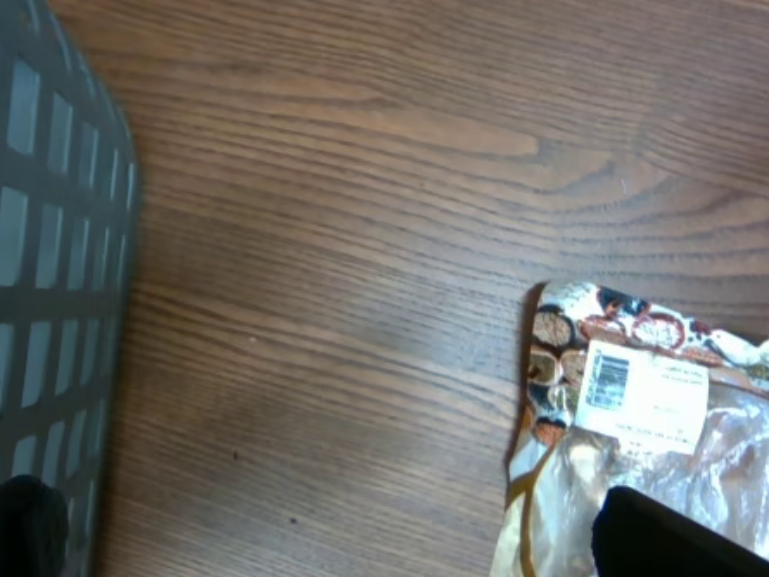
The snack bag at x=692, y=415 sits 21.8 cm from the gripper's fingertips.
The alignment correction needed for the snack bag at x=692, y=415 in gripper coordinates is 16.1 cm to the right and 7.4 cm down.
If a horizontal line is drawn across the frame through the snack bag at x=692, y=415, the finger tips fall below it.
